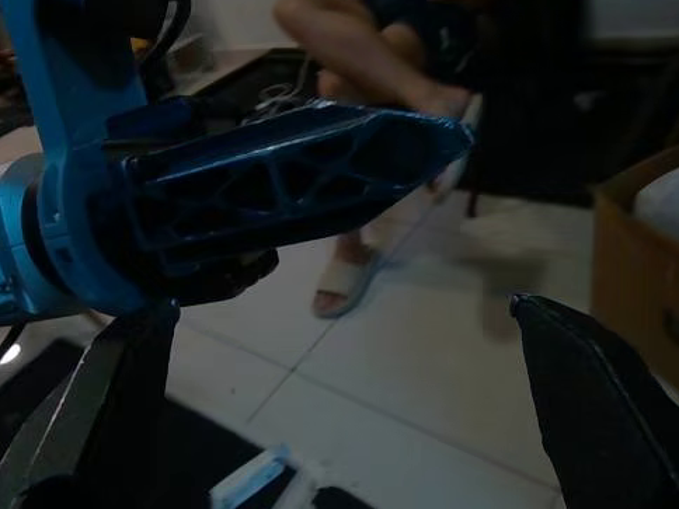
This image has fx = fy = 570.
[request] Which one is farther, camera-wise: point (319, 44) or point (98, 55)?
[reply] point (319, 44)
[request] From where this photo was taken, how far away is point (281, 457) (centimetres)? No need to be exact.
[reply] 97 centimetres
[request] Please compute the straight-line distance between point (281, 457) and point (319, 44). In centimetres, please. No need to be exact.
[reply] 75 centimetres
